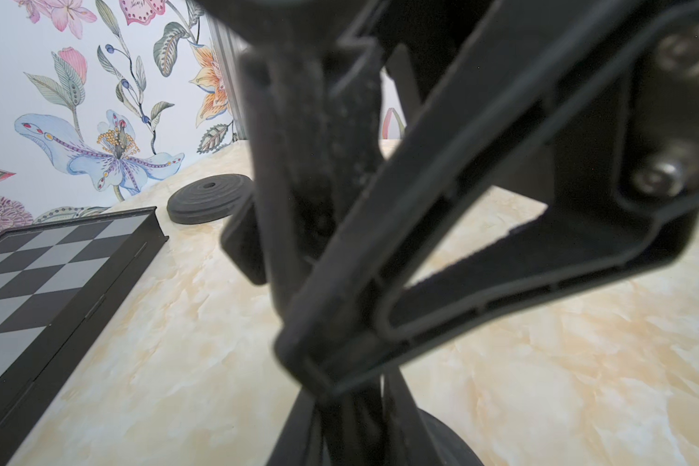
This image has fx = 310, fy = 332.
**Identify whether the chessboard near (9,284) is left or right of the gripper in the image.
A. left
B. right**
A

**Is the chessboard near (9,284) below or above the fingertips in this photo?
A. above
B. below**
A

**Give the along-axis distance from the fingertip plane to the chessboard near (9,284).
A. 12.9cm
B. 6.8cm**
A

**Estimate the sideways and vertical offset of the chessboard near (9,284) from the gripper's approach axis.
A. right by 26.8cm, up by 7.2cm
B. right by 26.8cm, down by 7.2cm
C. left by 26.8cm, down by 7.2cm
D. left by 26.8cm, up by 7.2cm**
C

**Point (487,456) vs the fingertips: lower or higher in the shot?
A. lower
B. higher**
A

